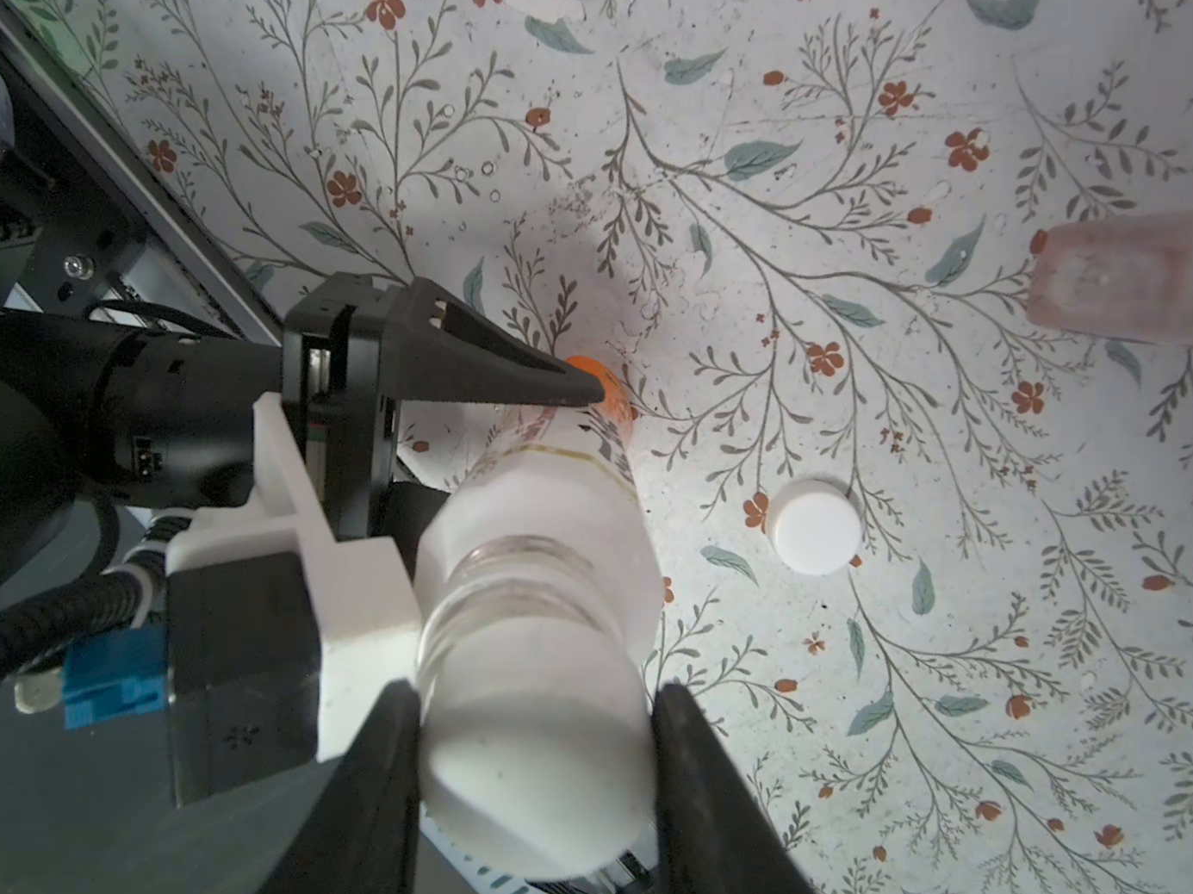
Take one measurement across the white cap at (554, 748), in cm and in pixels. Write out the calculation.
True size ≈ 3.6 cm
Edge pixels: (420, 748), (654, 748)
Apparent size = 654 − 420 = 234 px
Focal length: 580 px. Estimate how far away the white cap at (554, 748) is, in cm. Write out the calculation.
Depth = focal length × true size / apparent size = 580 × 3.6 / 234 = 8.9 cm
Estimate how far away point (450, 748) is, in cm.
8.6
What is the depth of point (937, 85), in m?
0.237
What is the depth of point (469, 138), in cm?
26.3
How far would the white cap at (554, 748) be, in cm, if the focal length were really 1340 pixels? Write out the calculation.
Depth = focal length × true size / apparent size = 1340 × 3.6 / 234 = 20.6 cm
